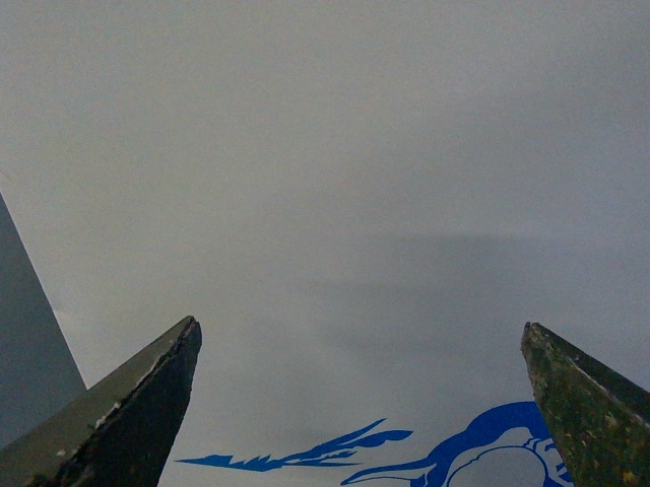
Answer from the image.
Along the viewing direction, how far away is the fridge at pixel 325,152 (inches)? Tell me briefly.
Roughly 5.3 in from the viewpoint.
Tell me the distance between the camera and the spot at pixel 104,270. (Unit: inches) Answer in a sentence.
That's 6.6 in.
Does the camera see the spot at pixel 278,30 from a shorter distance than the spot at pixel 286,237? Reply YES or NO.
YES
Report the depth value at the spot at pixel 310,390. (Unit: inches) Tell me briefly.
Close to 7.5 in.
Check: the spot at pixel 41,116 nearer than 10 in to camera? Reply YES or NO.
YES
